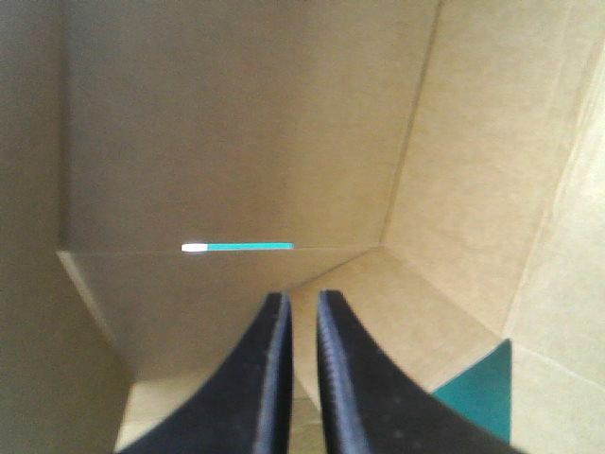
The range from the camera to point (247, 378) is 0.078 meters.
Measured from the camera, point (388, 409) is 0.068 meters away.
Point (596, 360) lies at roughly 0.195 meters from the camera.
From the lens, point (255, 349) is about 0.088 meters away.
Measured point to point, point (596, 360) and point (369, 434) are 0.178 meters apart.
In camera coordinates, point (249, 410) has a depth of 0.069 meters.
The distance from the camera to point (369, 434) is 0.061 meters.
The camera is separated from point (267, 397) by 0.073 meters.
